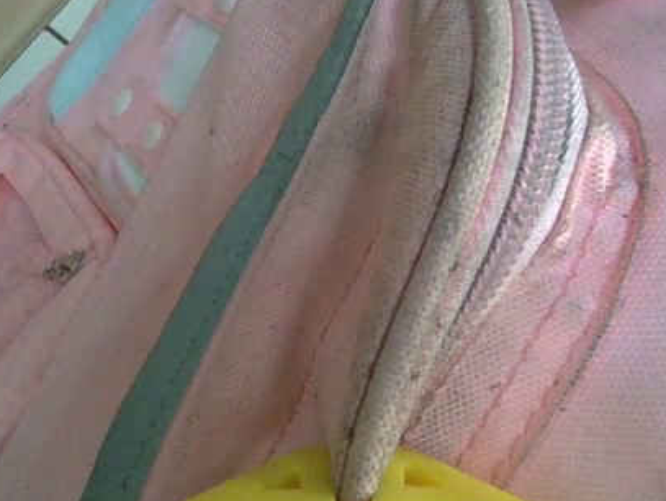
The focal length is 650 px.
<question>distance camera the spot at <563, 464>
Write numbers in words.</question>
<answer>Ten centimetres.</answer>
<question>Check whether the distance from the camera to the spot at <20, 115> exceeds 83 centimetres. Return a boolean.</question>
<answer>False</answer>
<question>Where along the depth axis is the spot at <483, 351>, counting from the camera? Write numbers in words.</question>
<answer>Ten centimetres.</answer>
